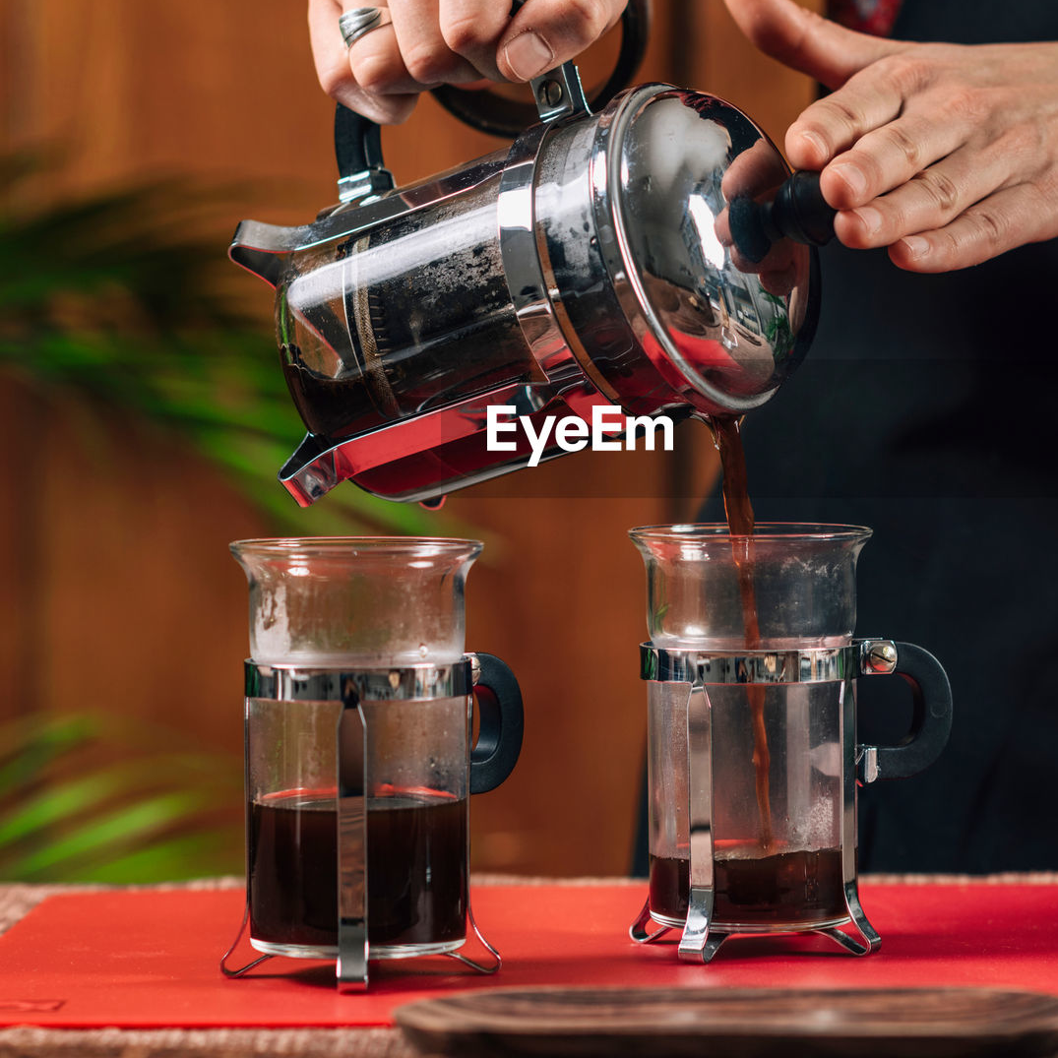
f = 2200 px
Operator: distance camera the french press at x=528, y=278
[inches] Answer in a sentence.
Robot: The distance between the lens and the french press at x=528, y=278 is 22.9 in.
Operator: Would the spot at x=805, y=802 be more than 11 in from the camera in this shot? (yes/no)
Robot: Yes.
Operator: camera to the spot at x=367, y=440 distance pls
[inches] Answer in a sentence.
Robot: The camera depth at the spot at x=367, y=440 is 24.2 in.
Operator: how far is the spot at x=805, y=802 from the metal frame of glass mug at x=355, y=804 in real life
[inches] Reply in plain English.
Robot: Straight-line distance, the metal frame of glass mug at x=355, y=804 to the spot at x=805, y=802: 4.9 in.
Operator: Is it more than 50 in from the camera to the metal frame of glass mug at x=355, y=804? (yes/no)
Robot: No.
